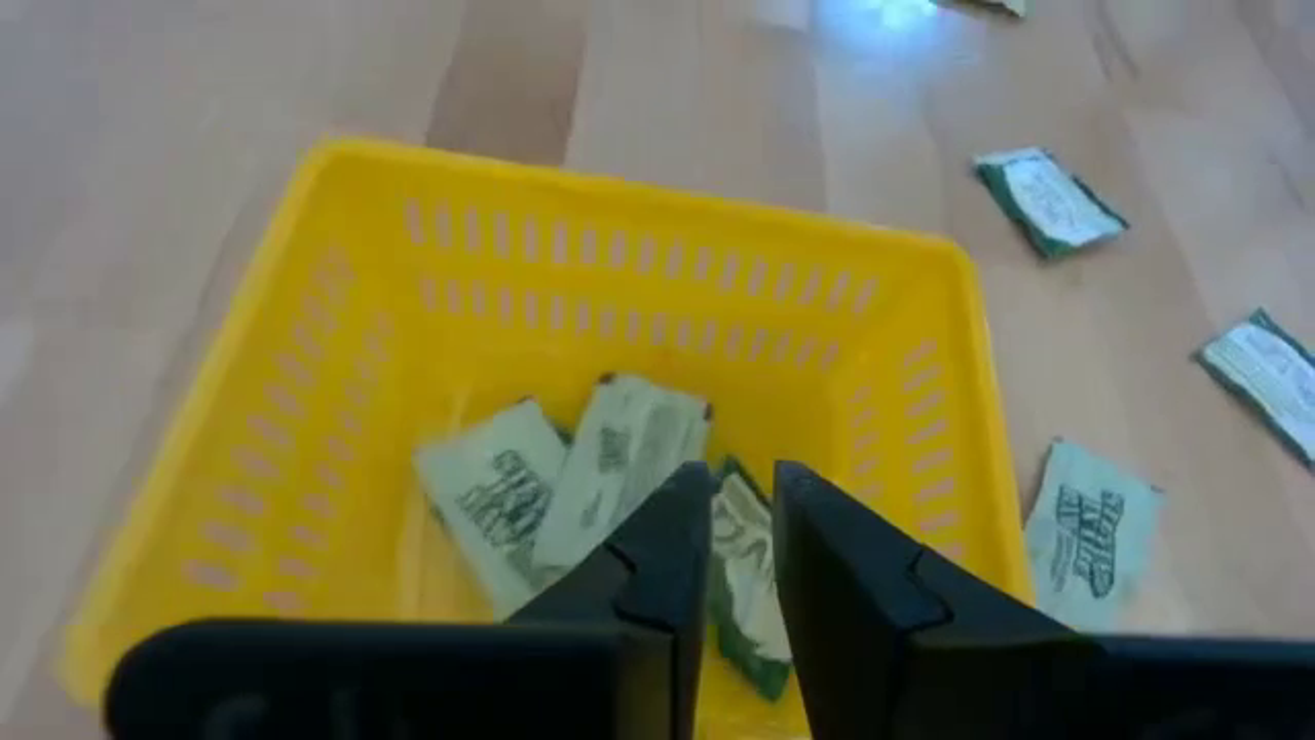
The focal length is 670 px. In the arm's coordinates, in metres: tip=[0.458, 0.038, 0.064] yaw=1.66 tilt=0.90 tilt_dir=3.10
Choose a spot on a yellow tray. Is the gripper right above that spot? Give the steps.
Yellow tray: pixel (311, 350)
Where the gripper would land: (664, 589)
Error right in the picture ≈ -0.082 m
Error up in the picture ≈ 0.037 m
Picture right, in the arm's axes = (cos(yaw), sin(yaw)) = (cos(1.66), sin(1.66)) = (-0.089, 0.996)
Picture up, in the arm's axes = (-sin(yaw), cos(yaw)) = (-0.996, -0.089)
Move = error right × picture right + error up × picture up = -0.082 × (-0.089, 0.996) + 0.037 × (-0.996, -0.089) = (-0.030, -0.085) m
Goal = tip + move = (0.458, 0.038) + (-0.030, -0.085) = (0.428, -0.047) m
Length of the move = √((-0.030)² + (-0.085)²) = 0.090 m
Lined up (within 0.02 m)? 0.090 ≥ 0.02, so no
